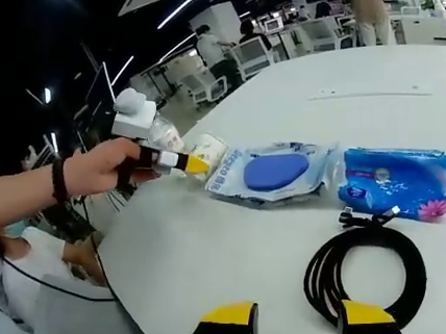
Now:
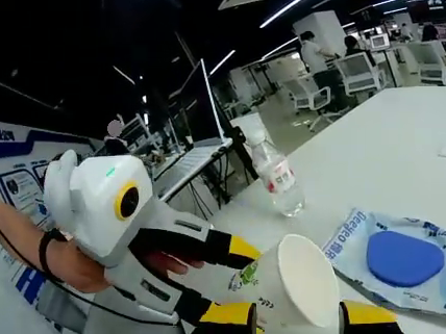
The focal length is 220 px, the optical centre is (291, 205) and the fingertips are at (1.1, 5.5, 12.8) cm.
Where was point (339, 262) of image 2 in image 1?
[222, 189]
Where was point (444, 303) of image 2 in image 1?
[309, 186]
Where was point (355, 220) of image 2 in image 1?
[233, 156]
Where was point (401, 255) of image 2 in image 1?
[271, 168]
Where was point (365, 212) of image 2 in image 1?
[241, 150]
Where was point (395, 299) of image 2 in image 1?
[268, 197]
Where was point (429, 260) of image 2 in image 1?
[296, 165]
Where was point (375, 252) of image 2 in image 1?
[250, 173]
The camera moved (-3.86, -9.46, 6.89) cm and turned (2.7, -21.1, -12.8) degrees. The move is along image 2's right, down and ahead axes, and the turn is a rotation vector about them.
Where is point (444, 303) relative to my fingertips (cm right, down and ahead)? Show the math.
Match in image 1: (309, 186)
Lens distortion: too large to triangulate
Depth by eye ≈ 16.8 cm
Right of the camera ≈ 15.6 cm
Down from the camera ≈ 10.1 cm
Offset = (right, down, depth) - fingertips = (15.6, 10.1, 16.8) - (1.1, 5.5, 12.8) = (14.5, 4.6, 4.0) cm
Is that point where the fingertips would close? no
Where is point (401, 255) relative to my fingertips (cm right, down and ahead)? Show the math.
Match in image 1: (271, 168)
Lens distortion: too large to triangulate
Depth by eye ≈ 24.5 cm
Right of the camera ≈ 13.7 cm
Down from the camera ≈ 6.3 cm
Offset = (right, down, depth) - fingertips = (13.7, 6.3, 24.5) - (1.1, 5.5, 12.8) = (12.6, 0.8, 11.7) cm
Is that point where the fingertips would close? no
